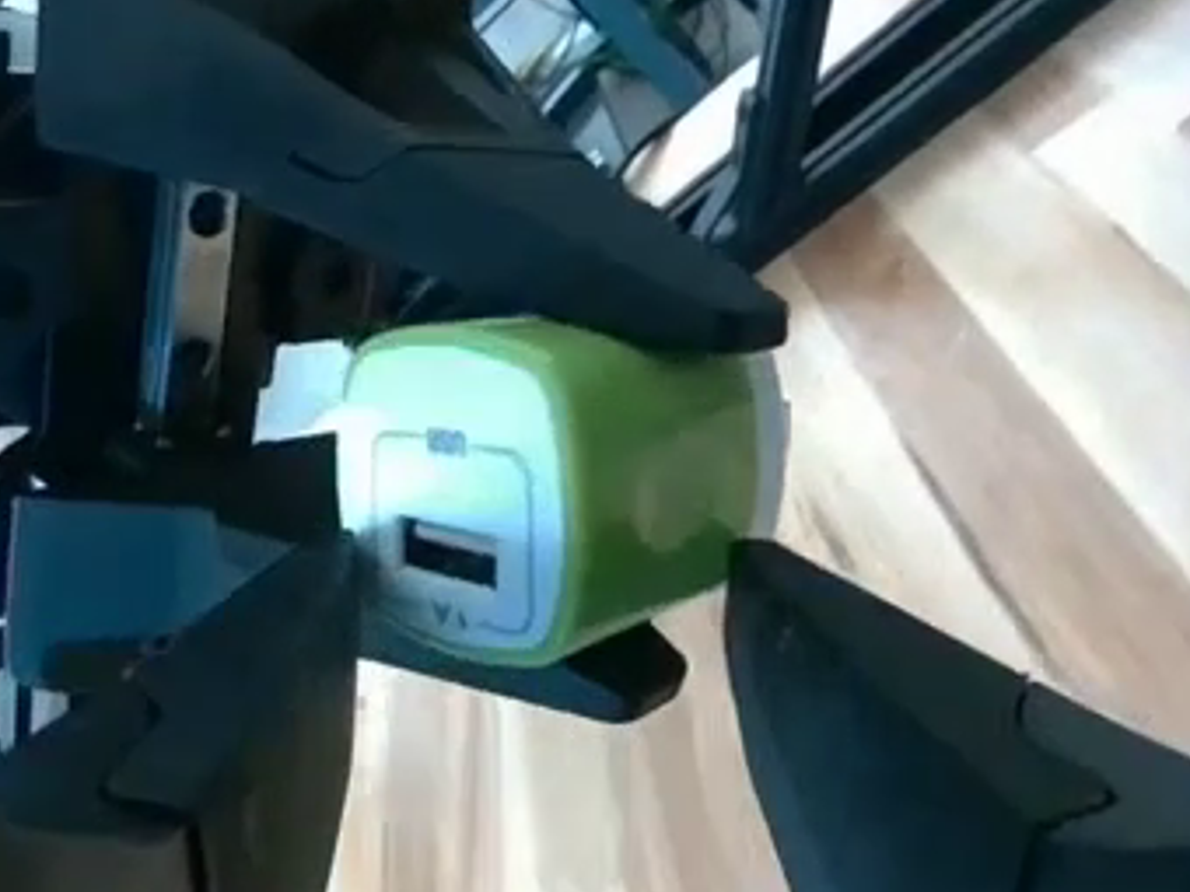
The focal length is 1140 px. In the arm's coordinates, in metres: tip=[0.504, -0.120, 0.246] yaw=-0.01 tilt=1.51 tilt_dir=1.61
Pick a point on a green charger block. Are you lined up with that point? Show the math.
Green charger block: at (561, 459)
Spot straight below the gripper: (566, 594)
Gap right in the picture ~ 0.012 m
Gap up in the picture ~ -0.012 m (measured parallel to the ground, though from here the point appears above the landing spot)
Picture right, in the arm's axes = (cos(yaw), sin(yaw)) = (cos(-0.01), sin(-0.01)) = (1.000, -0.010)
Picture up, in the arm's axes = (-sin(yaw), cos(yaw)) = (0.010, 1.000)
Move = gap right * picture right + gap up * picture up = 0.012 * (1.000, -0.010) + (-0.012) * (0.010, 1.000) = (0.012, -0.012) m
New position = tip + move = (0.504, -0.120) + (0.012, -0.012) = (0.516, -0.132) m
Length of the move = sqrt(0.012**2 + (-0.012)**2) = 0.017 m
Lined up (within 0.02 m)? 0.017 < 0.02, so yes
